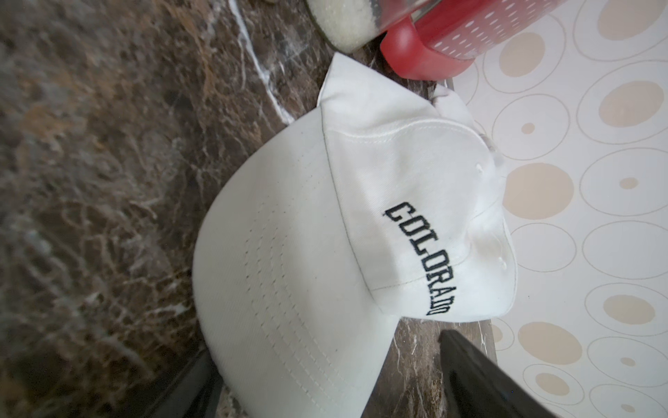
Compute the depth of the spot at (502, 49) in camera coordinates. About 0.390m
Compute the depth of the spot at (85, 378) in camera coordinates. About 0.071m
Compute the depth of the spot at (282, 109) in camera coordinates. About 0.132m
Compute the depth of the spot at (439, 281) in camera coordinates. About 0.126m
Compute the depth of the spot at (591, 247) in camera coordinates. About 0.419m
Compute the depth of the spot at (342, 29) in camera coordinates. About 0.155m
